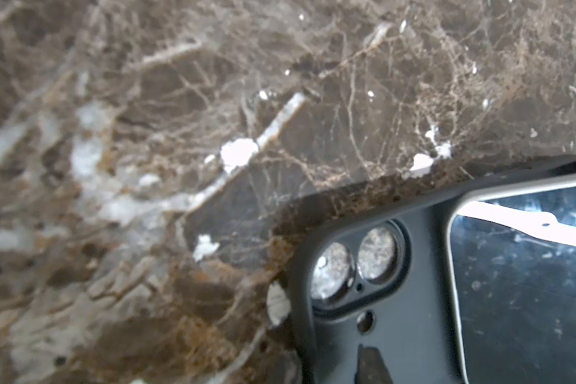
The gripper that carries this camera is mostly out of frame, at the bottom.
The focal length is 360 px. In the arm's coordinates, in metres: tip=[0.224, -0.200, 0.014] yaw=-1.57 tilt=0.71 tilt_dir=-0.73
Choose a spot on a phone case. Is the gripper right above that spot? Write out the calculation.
Phone case: pixel (380, 305)
Where the gripper would land: (314, 365)
Error right in the image ≈ 0.023 m
Error up in the image ≈ 0.011 m
Image right, in the arm's axes = (cos(yaw), sin(yaw)) = (cos(-1.57), sin(-1.57)) = (0.001, -1.000)
Image up, in the arm's axes = (-sin(yaw), cos(yaw)) = (1.000, 0.001)
Move = error right × image right + error up × image up = 0.023 × (0.001, -1.000) + 0.011 × (1.000, 0.001) = (0.011, -0.023) m
Target = tip + move = (0.224, -0.200) + (0.011, -0.023) = (0.235, -0.223) m
Length of the move = √(0.011² + (-0.023)²) = 0.025 m
Lined up (within 0.02 m)? 0.025 ≥ 0.02, so no
